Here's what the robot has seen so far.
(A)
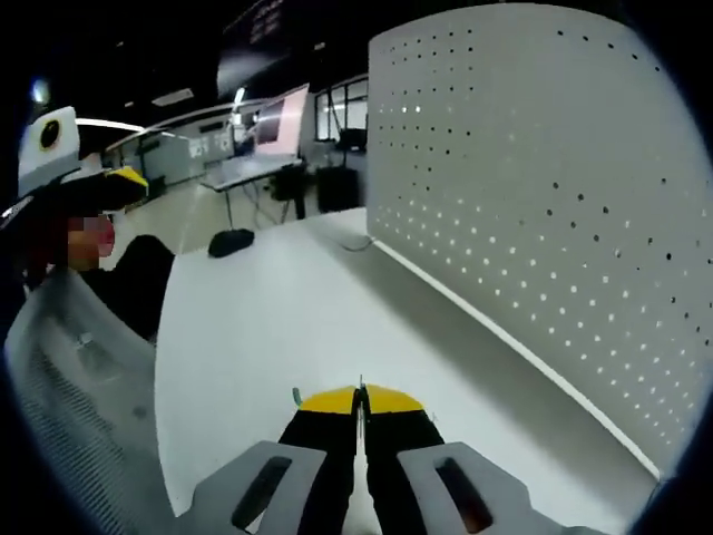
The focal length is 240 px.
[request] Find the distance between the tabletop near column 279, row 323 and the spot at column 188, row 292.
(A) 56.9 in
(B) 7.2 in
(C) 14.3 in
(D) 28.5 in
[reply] (B)
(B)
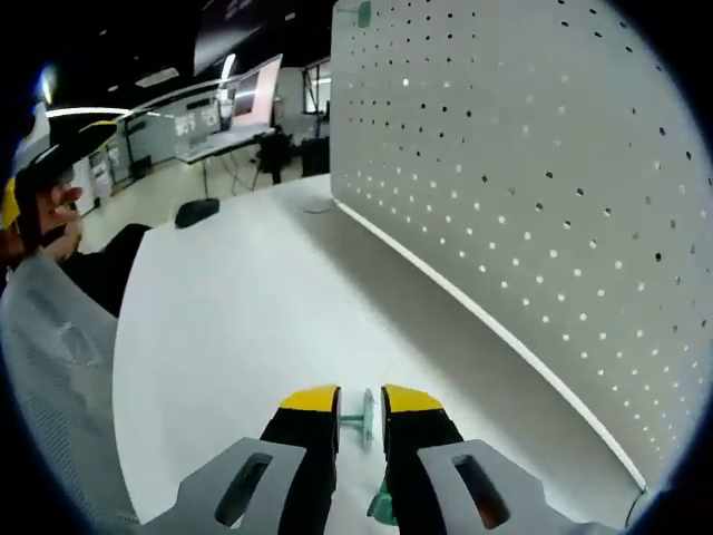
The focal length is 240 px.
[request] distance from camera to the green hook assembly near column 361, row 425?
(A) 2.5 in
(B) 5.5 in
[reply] (B)
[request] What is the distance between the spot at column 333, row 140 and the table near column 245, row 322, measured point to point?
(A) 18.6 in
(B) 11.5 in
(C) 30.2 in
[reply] (B)
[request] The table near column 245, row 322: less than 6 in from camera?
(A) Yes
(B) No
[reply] (B)
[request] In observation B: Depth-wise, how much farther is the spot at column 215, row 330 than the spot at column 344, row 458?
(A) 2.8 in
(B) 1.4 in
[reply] (A)
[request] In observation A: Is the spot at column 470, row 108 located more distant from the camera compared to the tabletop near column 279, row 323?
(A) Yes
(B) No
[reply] (B)
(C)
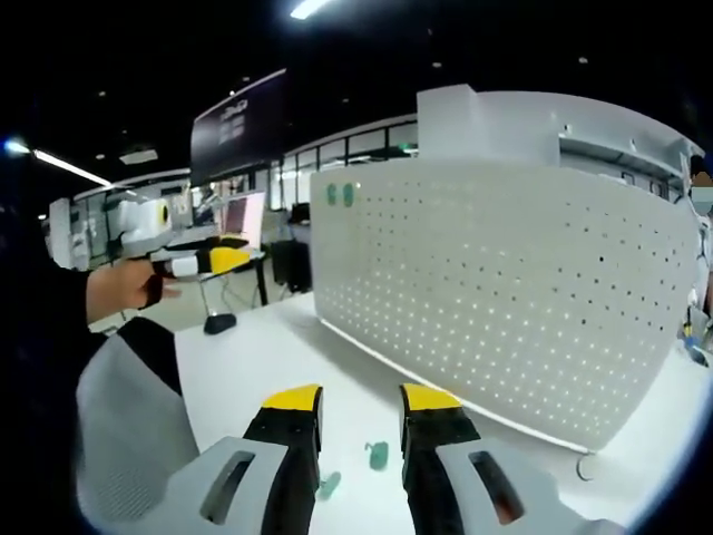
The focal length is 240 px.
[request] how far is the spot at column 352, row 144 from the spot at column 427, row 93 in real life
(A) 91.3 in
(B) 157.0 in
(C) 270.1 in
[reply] (A)
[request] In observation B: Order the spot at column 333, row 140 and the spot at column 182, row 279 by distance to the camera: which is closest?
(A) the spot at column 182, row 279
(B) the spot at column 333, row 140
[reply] (A)
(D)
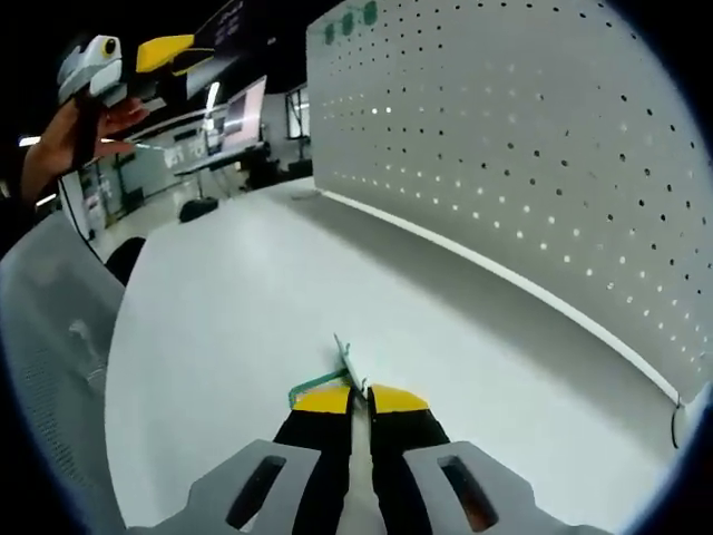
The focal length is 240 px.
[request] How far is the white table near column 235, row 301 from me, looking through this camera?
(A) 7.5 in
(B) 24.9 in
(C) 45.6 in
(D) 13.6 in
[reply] (A)
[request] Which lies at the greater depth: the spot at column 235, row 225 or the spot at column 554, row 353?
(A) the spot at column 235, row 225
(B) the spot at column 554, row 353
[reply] (A)
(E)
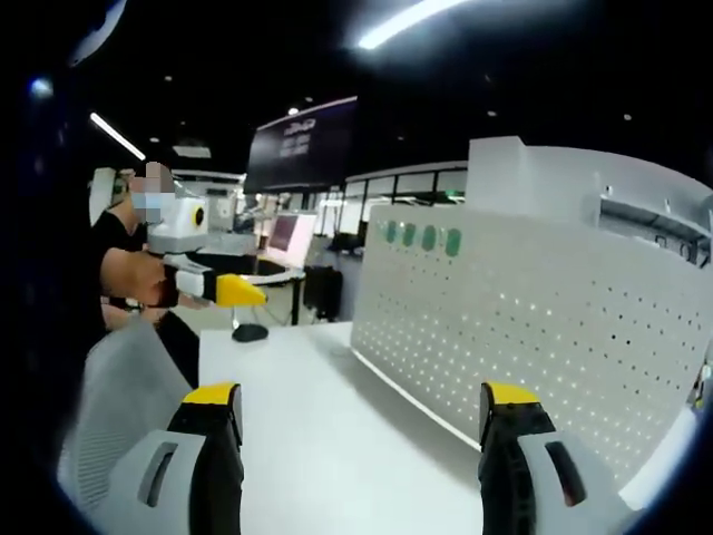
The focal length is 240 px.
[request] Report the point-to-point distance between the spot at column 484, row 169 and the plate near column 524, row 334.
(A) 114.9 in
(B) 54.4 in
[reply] (A)
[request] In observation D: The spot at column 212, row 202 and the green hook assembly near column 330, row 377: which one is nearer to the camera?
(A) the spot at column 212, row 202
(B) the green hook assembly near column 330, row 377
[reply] (B)
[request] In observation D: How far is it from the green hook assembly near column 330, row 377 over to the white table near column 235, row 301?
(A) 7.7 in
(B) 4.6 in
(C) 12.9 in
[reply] (B)
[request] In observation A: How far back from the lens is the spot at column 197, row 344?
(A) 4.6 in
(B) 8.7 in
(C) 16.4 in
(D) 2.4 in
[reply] (B)
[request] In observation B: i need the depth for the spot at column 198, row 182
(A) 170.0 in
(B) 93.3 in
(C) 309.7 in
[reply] (B)
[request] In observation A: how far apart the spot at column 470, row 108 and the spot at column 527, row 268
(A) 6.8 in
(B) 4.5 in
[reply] (A)
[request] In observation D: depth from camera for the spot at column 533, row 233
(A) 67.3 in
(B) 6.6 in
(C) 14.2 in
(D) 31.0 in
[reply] (B)
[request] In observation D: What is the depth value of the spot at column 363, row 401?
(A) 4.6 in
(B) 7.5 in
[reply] (A)
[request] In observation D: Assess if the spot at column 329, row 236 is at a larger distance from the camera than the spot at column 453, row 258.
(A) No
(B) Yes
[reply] (B)
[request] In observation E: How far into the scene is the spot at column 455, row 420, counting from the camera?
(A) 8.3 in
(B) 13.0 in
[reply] (B)
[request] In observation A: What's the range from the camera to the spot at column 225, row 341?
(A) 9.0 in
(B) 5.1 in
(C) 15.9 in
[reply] (A)
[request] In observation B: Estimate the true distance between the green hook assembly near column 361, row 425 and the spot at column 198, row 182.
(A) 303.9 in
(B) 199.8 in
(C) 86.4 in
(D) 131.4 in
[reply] (D)
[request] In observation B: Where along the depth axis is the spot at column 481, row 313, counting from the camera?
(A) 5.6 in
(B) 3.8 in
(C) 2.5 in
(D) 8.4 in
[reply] (D)
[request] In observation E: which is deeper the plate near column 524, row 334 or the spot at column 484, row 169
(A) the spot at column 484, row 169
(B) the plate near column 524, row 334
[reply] (A)
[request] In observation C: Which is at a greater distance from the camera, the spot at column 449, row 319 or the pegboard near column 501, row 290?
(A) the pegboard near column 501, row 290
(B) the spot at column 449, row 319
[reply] (B)
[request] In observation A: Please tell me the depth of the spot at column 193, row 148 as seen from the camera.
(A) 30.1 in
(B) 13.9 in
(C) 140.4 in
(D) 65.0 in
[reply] (C)
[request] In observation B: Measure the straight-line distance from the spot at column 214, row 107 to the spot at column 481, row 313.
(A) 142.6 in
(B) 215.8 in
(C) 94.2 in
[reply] (B)
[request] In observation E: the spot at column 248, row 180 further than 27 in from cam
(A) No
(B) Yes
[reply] (B)
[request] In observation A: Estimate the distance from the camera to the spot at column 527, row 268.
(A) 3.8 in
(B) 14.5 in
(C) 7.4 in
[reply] (C)
